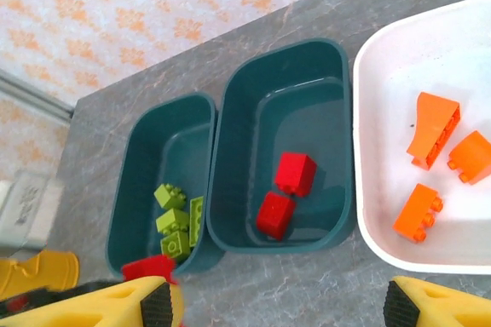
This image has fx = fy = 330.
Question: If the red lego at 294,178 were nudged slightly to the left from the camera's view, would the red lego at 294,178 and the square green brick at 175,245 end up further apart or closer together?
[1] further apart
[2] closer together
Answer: [2] closer together

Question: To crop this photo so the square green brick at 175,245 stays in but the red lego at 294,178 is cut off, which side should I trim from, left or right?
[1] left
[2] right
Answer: [2] right

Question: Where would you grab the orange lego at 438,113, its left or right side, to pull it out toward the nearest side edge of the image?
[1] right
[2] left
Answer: [1] right

